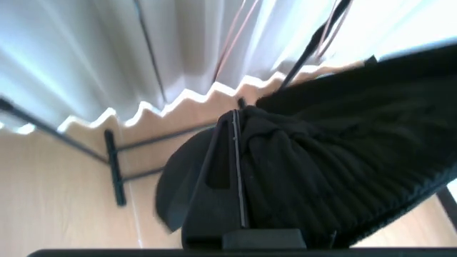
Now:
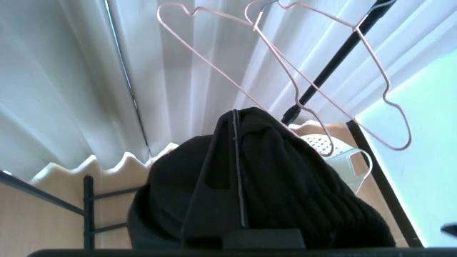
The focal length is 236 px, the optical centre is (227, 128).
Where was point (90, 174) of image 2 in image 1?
[109, 127]
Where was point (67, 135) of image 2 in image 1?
[82, 86]
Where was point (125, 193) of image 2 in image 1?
[145, 143]
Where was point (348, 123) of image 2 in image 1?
[365, 62]
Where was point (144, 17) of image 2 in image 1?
out of view
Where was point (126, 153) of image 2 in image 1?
[141, 105]
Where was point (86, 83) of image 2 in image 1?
[95, 23]
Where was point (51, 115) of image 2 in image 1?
[64, 63]
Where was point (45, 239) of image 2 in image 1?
[78, 189]
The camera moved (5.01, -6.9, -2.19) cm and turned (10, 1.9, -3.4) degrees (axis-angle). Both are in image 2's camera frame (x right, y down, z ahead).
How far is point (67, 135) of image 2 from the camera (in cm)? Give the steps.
Same point in image 1: (82, 86)
Lens distortion: small
With the camera's turn undone = (82, 86) rotated by (-10, -1.9, 3.4) degrees = (75, 118)
Disparity in y = 118 − 135 = -17 px
Pixels from centre = 118 − 128 = -10 px
Depth = (focal length × move down − pixels from centre × move ahead) / disparity = (236 × (-6.9) − (-10) × (-2.19)) / (-17) = (-1628.4 − 21.9) / (-17) = -1650.3 / (-17) = 97.1 cm
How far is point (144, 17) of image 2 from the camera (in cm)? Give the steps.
Same point in image 1: out of view, so can't triangulate
Estimated depth ≈ 56.7 cm
